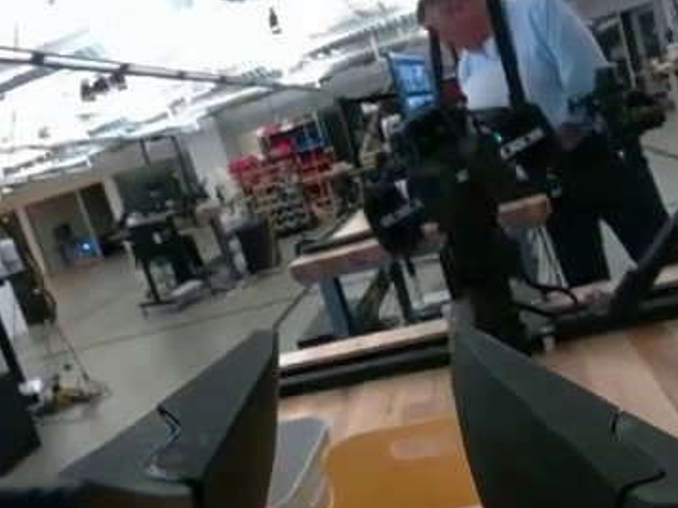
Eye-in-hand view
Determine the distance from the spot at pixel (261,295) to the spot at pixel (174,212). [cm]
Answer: 104.0 centimeters
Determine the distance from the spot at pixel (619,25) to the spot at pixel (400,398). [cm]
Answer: 492.9 centimeters
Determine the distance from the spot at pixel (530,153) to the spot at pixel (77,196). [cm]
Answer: 476.5 centimeters
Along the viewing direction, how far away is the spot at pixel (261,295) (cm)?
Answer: 441.4 centimeters
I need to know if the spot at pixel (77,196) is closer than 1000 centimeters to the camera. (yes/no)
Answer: yes
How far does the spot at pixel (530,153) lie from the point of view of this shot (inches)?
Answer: 22.4 inches
